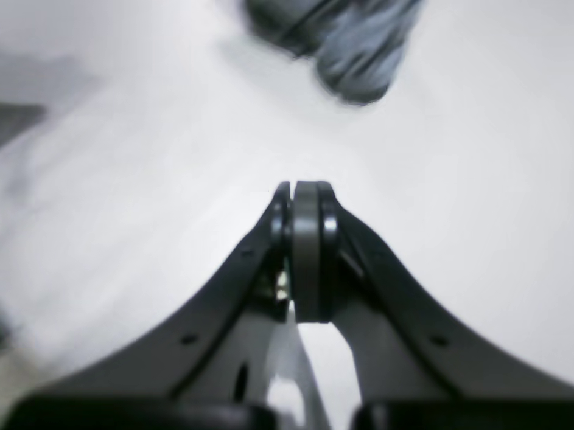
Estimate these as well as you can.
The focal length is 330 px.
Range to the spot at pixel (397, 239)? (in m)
The depth is 0.294 m.
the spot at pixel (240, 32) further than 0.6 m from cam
no
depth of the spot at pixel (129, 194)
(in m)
Its depth is about 0.275 m.
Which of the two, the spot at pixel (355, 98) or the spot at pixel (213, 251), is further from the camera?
The spot at pixel (355, 98), I'd say.
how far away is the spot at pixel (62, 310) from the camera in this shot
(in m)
Looks like 0.247 m.
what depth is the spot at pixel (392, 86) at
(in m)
About 0.333 m from the camera.
